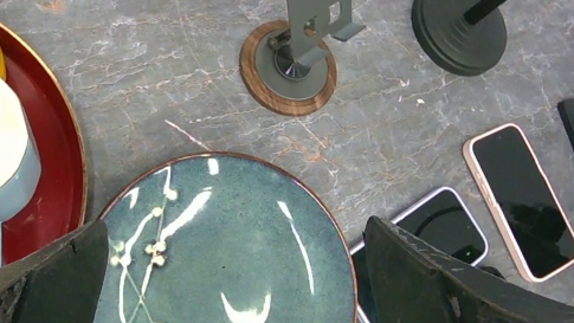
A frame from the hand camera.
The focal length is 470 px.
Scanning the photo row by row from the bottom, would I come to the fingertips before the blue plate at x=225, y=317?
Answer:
No.
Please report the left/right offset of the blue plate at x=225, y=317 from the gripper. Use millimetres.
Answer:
Probably 10 mm left.
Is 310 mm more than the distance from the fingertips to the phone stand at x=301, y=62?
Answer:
yes
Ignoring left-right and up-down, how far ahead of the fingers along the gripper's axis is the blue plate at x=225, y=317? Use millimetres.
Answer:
58 mm in the pointing direction.
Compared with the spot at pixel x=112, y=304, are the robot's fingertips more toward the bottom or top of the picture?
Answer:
The robot's fingertips are nearer the top of the picture than the spot at pixel x=112, y=304.
